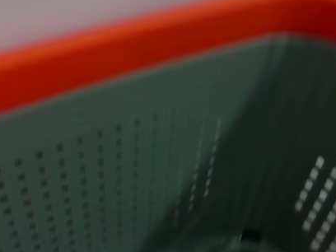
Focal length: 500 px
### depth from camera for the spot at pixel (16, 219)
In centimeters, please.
25.0 centimeters.

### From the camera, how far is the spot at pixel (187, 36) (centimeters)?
23.2 centimeters.

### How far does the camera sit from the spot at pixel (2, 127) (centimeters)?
20.7 centimeters.

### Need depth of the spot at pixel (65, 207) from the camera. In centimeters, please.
26.5 centimeters.

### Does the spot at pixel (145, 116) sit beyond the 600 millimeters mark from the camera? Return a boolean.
False

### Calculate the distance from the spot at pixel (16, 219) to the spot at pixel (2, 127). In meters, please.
0.065 meters.

